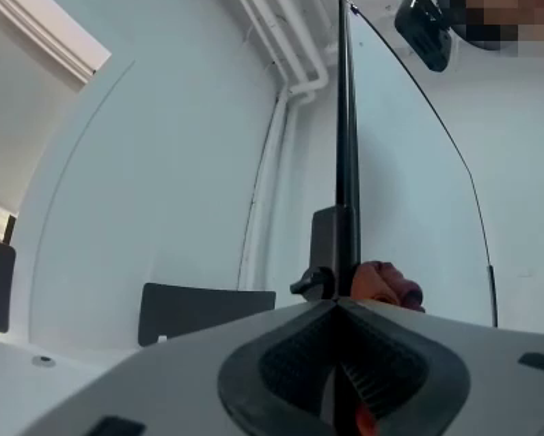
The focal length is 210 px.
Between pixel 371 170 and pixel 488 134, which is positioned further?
pixel 488 134

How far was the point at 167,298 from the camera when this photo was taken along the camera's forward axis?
32.31 inches

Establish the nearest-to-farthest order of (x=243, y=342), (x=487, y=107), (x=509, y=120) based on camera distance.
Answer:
(x=243, y=342), (x=509, y=120), (x=487, y=107)

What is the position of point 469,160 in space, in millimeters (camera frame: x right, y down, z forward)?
(1471, -426, 1058)

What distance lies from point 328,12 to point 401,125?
2.43m

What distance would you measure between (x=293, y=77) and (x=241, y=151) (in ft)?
3.31

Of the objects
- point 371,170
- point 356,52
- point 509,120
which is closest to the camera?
point 371,170

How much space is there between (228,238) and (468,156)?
1.85 metres

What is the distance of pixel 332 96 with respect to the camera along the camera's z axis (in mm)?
2059

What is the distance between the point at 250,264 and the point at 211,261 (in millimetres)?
254

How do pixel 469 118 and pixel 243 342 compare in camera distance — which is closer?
pixel 243 342

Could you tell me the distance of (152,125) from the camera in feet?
3.06

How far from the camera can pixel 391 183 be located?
0.23 m

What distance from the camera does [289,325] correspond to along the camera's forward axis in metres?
0.08

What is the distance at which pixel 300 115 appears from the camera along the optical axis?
1.97 metres

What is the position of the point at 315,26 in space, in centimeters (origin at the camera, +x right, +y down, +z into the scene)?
(34.5, -217.9, 176.8)

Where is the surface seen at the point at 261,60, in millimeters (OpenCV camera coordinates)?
(-166, -1375, 1576)

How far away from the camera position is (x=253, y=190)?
1507 millimetres

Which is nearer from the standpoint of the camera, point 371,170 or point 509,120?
point 371,170

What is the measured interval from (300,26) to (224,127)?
3.317ft

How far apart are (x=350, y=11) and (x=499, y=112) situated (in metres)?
1.88

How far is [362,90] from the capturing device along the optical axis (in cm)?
24.0

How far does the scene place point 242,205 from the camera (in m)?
1.42
